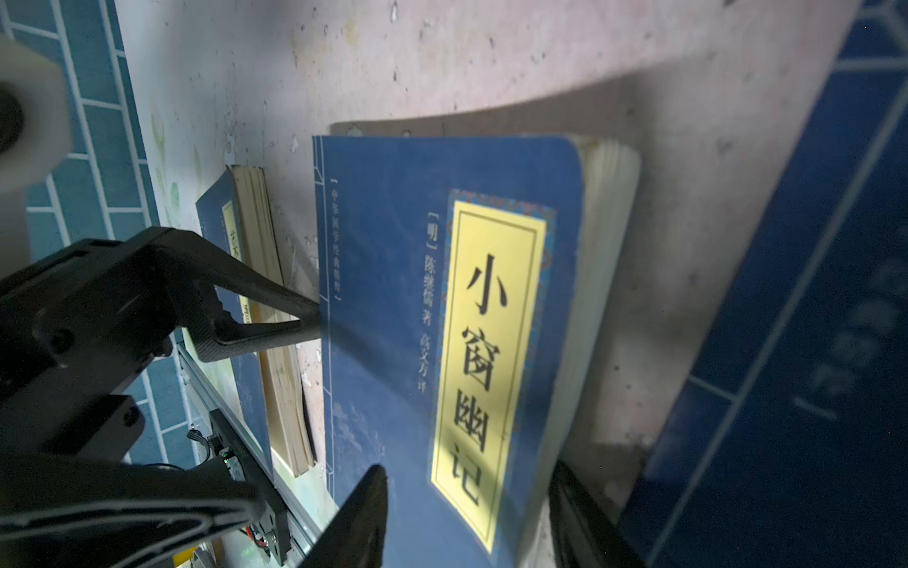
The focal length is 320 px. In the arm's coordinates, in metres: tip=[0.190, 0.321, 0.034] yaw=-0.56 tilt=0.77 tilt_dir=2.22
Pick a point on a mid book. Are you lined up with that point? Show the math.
Mid book: at (471, 233)
Where the gripper would land, going straight down: (460, 479)
Error right in the picture ~ 0.004 m
Error up in the picture ~ 0.066 m
Picture right, in the arm's axes = (cos(yaw), sin(yaw)) = (cos(-0.56), sin(-0.56)) = (0.847, -0.531)
Picture up, in the arm's axes = (-sin(yaw), cos(yaw)) = (0.531, 0.847)
Move = error right * picture right + error up * picture up = 0.004 * (0.847, -0.531) + 0.066 * (0.531, 0.847) = (0.038, 0.054) m
New position = tip + move = (0.190, 0.321) + (0.038, 0.054) = (0.228, 0.375) m
Length of the move = sqrt(0.038**2 + 0.054**2) = 0.066 m
Lined up (within 0.02 m)? 0.066 >= 0.02, so no
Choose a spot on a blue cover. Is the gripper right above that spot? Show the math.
Blue cover: at (392, 182)
Where the gripper would land, going straight down: (460, 479)
Error right in the picture ~ -0.029 m
Error up in the picture ~ 0.080 m
Picture right, in the arm's axes = (cos(yaw), sin(yaw)) = (cos(-0.56), sin(-0.56)) = (0.847, -0.531)
Picture up, in the arm's axes = (-sin(yaw), cos(yaw)) = (0.531, 0.847)
Move = error right * picture right + error up * picture up = -0.029 * (0.847, -0.531) + 0.080 * (0.531, 0.847) = (0.018, 0.083) m
New position = tip + move = (0.190, 0.321) + (0.018, 0.083) = (0.208, 0.404) m
Length of the move = sqrt(0.018**2 + 0.083**2) = 0.085 m
Lined up (within 0.02 m)? 0.085 >= 0.02, so no
